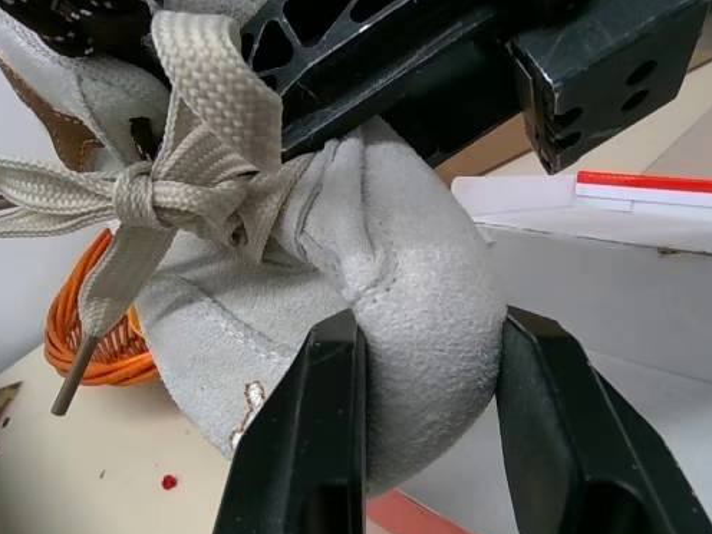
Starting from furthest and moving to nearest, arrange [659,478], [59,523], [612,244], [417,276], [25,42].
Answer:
[59,523] > [612,244] > [25,42] > [417,276] > [659,478]

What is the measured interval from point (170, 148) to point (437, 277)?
5.5cm

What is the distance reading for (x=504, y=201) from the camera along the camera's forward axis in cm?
32.1

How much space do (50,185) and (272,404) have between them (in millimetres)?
78

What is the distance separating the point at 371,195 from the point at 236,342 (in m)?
0.044

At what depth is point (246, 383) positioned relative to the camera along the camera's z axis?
0.384 feet

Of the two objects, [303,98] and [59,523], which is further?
[59,523]

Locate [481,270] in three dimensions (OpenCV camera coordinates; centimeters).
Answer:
(2.2, 0.1, 9.9)

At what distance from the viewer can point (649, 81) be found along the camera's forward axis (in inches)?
3.95

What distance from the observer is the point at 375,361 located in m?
0.088

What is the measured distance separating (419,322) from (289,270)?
0.047m

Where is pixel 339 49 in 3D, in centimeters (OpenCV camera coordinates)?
(-0.3, -3.6, 9.6)

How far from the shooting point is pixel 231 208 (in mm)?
110

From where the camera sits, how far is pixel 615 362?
0.969ft

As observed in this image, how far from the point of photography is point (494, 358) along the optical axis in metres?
0.092

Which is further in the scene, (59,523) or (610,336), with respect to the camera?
(59,523)

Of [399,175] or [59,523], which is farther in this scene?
[59,523]

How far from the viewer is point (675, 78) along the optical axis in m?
0.103

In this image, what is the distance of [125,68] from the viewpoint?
115 mm

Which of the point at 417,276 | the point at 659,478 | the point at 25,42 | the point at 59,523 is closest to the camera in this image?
the point at 659,478

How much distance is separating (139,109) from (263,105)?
3.9 cm

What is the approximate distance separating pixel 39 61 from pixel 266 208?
55mm

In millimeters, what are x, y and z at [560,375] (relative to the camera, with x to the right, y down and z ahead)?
(27, 14, 73)
